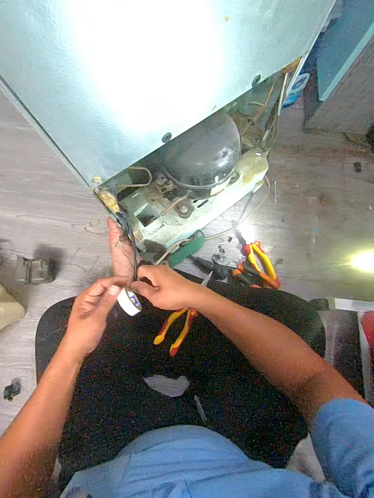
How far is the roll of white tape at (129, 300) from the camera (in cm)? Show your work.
Edges: (121, 290), (137, 314)
Physical size ≈ 5.0 cm
Size in pixels = √((137 − 121)² + (314 − 290)²) = 29 px
Focal length ≈ 210 px
Distance from the camera = focal length × physical size / size in pixels = 210 × 5.0 / 29 = 36.2 cm
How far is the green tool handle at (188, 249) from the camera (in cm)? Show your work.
Edges: (169, 265), (204, 235)
Physical size ≈ 13.0 cm
Size in pixels = √((204 − 169)² + (265 − 235)²) = 46 px
Distance from the camera = focal length × physical size / size in pixels = 210 × 13.0 / 46 = 59.3 cm
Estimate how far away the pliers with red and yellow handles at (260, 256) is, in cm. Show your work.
Edges: (238, 225), (274, 288)
Physical size ≈ 20.2 cm
Size in pixels = √((274 − 238)² + (288 − 225)²) = 73 px
Distance from the camera = focal length × physical size / size in pixels = 210 × 20.2 / 73 = 58.1 cm
